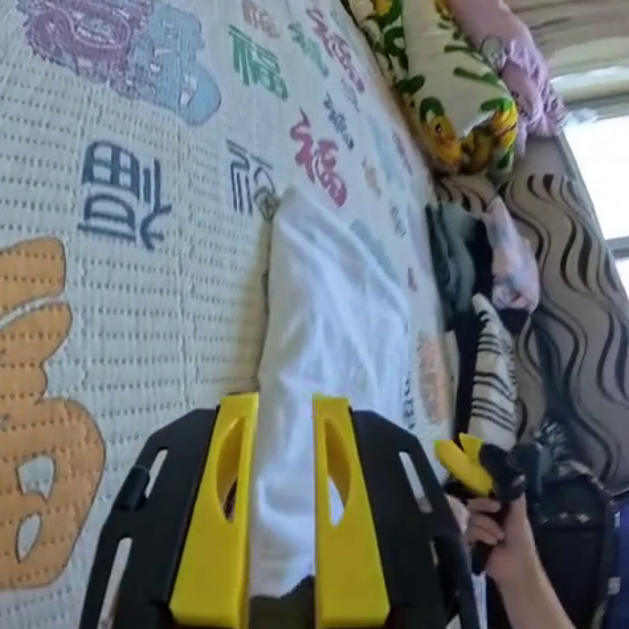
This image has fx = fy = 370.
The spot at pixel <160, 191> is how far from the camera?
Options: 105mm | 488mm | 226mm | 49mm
226mm

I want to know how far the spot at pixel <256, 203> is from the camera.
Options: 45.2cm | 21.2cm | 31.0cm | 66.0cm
31.0cm

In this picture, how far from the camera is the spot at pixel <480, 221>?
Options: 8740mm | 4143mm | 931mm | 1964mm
931mm

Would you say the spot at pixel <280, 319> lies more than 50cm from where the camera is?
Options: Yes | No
No

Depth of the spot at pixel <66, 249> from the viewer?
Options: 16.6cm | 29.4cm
16.6cm

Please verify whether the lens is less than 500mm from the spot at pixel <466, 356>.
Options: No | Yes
No

